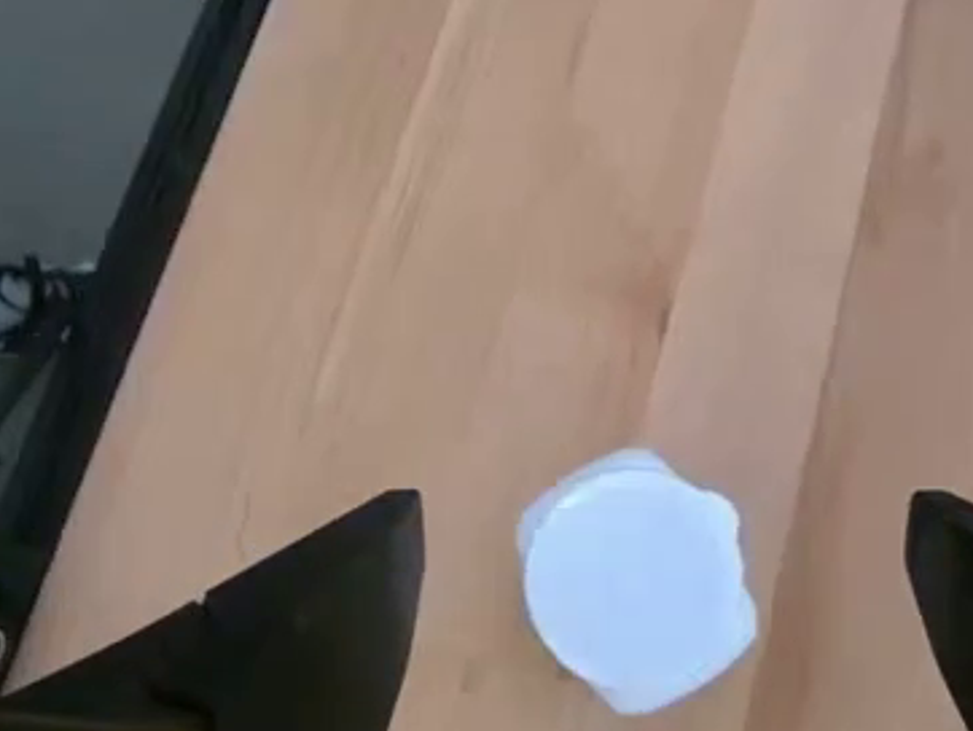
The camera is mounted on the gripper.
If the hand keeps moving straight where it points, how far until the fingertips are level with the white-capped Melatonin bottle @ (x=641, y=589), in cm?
3.4 centimetres.
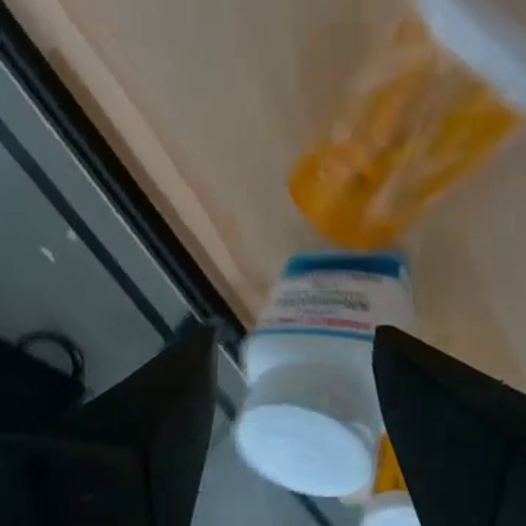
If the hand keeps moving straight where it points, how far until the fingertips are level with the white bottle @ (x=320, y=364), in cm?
2.1 centimetres.
